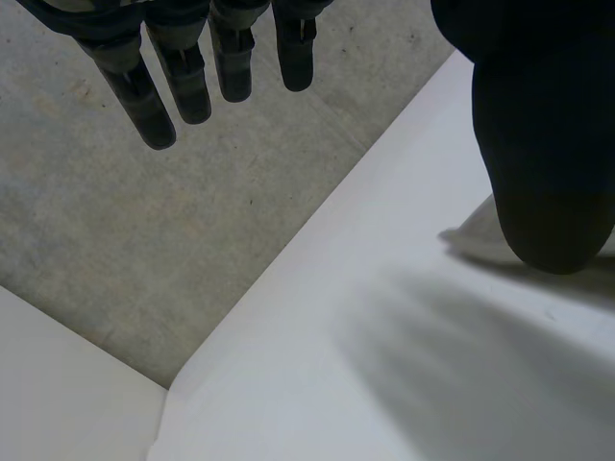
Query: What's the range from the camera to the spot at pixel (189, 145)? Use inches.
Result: approximately 24.7 inches
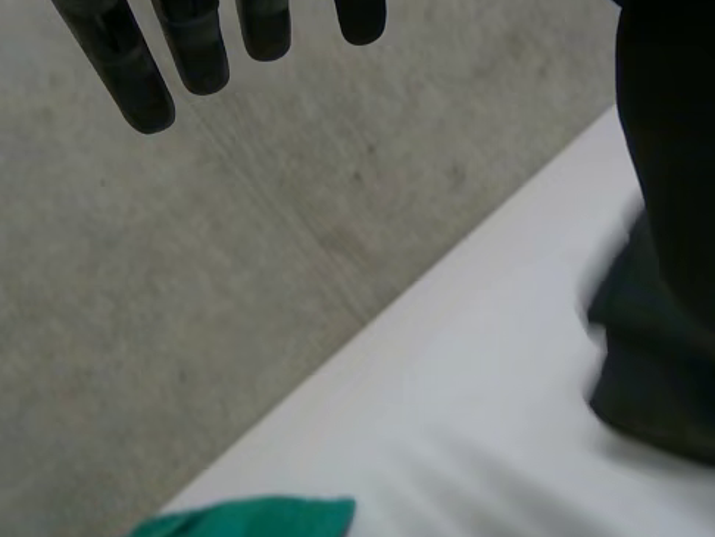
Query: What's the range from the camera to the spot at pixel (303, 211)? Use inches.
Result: approximately 27.4 inches
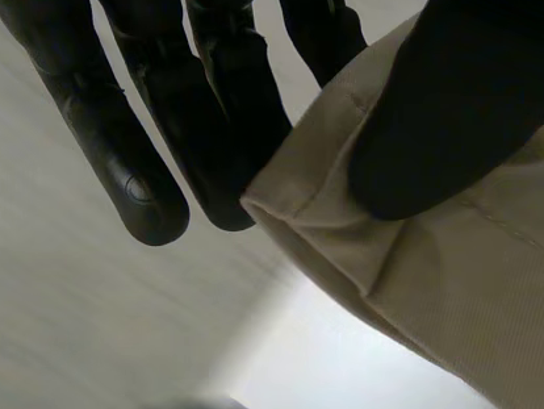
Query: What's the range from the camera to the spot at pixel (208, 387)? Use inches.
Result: approximately 24.6 inches
